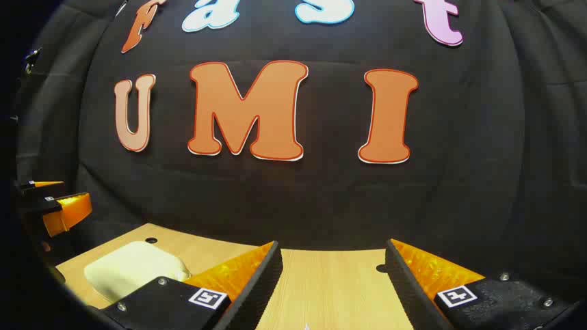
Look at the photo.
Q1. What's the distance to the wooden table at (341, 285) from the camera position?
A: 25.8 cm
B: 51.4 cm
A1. B

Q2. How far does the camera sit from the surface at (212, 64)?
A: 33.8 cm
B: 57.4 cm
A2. B

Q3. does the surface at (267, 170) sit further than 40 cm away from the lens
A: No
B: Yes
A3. B

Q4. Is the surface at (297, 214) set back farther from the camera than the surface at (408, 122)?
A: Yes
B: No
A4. A

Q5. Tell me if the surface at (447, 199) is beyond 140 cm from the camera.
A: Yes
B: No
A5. B

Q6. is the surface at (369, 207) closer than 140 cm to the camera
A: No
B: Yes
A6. B

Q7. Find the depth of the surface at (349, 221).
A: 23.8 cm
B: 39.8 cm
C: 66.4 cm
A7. C

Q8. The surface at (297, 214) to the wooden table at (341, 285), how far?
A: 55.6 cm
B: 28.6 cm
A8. B

